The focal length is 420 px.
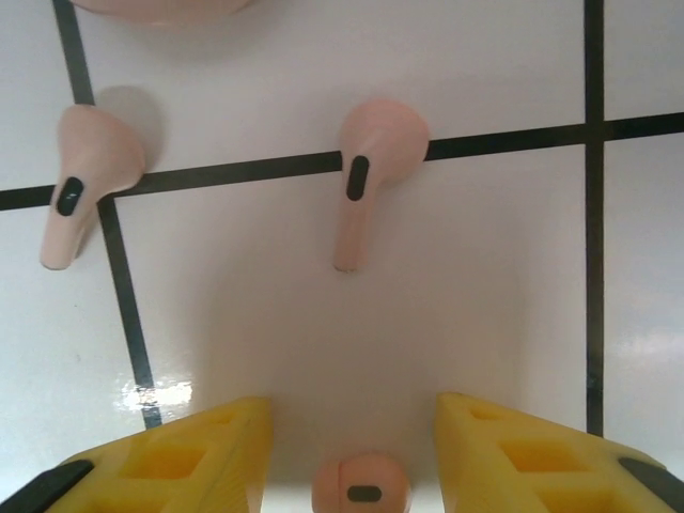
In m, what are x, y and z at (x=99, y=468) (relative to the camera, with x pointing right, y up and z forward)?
(-0.036, -0.031, 0.062)

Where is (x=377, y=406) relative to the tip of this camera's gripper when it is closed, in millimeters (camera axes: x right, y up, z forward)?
(6, 2, 1)

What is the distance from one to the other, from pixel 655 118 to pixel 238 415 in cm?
10.0

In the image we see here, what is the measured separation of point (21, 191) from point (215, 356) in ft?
0.17

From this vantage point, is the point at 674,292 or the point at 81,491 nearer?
the point at 81,491

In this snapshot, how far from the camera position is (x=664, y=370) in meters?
0.09

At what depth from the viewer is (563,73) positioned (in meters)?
0.08

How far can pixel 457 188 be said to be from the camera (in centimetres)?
8.5

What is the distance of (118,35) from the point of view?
0.260 ft

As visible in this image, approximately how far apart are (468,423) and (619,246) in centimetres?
5.0

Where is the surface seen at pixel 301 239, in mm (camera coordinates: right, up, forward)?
(-8, 4, 87)

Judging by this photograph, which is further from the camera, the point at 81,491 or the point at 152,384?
the point at 152,384

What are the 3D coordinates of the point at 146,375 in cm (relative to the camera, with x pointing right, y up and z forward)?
(-4.3, -2.5, 9.2)

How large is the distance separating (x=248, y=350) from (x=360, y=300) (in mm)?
27

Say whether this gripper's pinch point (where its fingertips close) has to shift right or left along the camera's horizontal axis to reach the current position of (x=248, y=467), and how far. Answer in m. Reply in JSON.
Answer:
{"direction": "left", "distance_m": 0.019}

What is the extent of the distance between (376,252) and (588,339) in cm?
5.1

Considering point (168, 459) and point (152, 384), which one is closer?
point (168, 459)

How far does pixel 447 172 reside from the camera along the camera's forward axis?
0.09m

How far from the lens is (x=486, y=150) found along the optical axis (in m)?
0.08

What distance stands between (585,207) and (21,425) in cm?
13.2

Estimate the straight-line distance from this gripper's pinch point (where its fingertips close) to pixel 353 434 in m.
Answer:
0.005

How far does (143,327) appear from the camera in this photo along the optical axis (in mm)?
90

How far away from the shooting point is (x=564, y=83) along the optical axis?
0.08m

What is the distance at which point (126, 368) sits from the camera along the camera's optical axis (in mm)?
92
